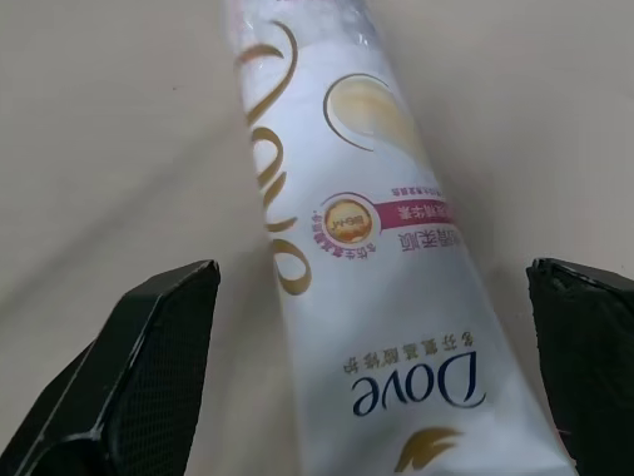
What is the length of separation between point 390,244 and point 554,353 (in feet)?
0.127

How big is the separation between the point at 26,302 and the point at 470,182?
122mm

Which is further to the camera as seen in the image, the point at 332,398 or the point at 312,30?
the point at 312,30

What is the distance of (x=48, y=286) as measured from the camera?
4.83 inches

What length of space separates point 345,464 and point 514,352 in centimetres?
4.3

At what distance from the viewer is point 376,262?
0.105m

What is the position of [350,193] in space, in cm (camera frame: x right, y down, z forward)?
(0.8, -1.0, 11.4)

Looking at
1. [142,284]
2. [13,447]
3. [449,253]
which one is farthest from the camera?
[449,253]

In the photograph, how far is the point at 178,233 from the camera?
13.0 centimetres

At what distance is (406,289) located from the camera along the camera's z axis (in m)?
0.102

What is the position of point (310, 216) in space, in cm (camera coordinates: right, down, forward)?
(-0.2, -0.5, 11.3)

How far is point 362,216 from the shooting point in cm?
11.1

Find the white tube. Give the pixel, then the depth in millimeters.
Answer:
(366, 268), 104 millimeters

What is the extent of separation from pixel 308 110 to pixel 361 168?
2.3cm

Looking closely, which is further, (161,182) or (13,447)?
(161,182)

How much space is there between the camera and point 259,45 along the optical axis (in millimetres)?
138

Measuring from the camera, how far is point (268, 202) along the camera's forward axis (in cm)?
12.2

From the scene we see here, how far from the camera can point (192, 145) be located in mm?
147
